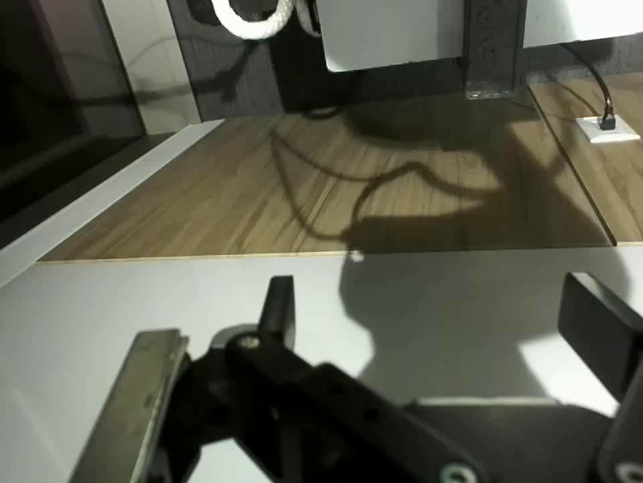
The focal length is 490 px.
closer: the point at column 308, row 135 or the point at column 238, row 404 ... The point at column 238, row 404
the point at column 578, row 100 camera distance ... 117.6 centimeters
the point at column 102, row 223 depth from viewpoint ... 105.5 centimeters
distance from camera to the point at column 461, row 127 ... 116.6 centimeters
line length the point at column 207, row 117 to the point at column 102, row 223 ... 75.7 centimeters
